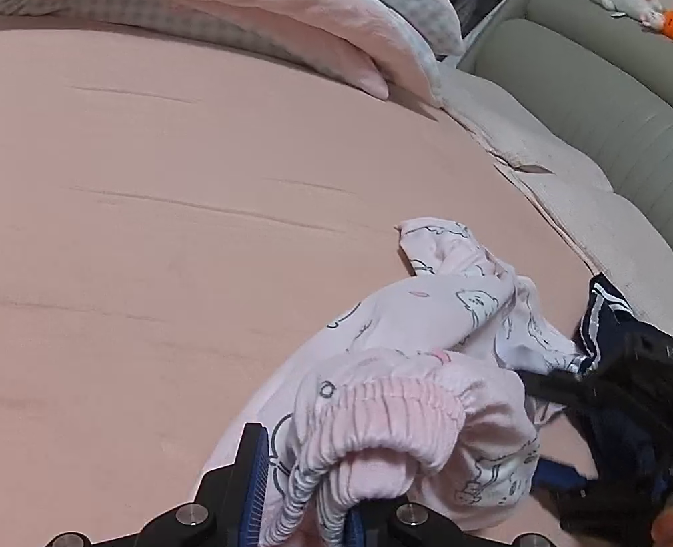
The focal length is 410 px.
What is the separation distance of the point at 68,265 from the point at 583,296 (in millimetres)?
559

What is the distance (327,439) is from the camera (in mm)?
95

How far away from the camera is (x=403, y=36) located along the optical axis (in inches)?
24.62

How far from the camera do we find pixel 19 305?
0.170 metres

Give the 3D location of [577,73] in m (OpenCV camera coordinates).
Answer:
(0.759, -0.645, 1.027)

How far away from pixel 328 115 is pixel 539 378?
0.443m

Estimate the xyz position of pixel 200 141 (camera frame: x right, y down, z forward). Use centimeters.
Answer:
(-12.2, -12.4, 35.5)

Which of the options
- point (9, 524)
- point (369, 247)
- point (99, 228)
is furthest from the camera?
point (369, 247)

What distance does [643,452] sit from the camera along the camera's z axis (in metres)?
0.222

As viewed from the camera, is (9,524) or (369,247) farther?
(369,247)

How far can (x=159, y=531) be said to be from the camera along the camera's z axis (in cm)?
6.3

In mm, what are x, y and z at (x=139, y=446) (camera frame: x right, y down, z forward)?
(-84, 72, 151)

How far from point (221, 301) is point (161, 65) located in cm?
42.5

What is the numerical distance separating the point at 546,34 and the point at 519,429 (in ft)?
5.009

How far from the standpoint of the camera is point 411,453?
92 mm

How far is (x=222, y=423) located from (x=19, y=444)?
9.5 centimetres

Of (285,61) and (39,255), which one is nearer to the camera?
(39,255)

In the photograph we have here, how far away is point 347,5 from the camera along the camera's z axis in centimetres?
56.6

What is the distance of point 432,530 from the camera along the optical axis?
7.0 centimetres

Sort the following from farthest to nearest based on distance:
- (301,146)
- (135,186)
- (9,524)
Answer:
1. (301,146)
2. (135,186)
3. (9,524)

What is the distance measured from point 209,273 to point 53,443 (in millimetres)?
136

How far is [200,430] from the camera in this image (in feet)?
0.554

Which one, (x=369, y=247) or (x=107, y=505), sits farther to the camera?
(x=369, y=247)
